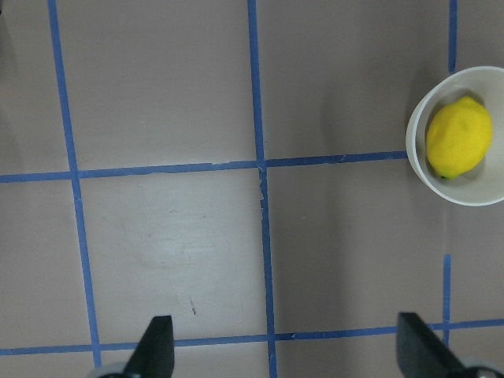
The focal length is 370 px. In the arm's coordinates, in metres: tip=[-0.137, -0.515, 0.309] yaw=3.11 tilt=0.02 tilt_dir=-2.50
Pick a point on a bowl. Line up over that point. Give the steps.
Bowl: at (415, 161)
Spot straight below the gripper: (261, 209)
Error right in the image ≈ 0.168 m
Error up in the image ≈ 0.062 m
Image right, in the arm's axes = (cos(yaw), sin(yaw)) = (cos(3.11), sin(3.11)) = (-1.000, 0.032)
Image up, in the arm's axes = (-sin(yaw), cos(yaw)) = (-0.032, -1.000)
Move = error right × image right + error up × image up = 0.168 × (-1.000, 0.032) + 0.062 × (-0.032, -1.000) = (-0.170, -0.057) m
New position = tip + move = (-0.137, -0.515) + (-0.170, -0.057) = (-0.307, -0.572) m
Length of the move = √((-0.170)² + (-0.057)²) = 0.179 m
Lined up to begin with (within 0.02 m)? 0.179 ≥ 0.02, so no
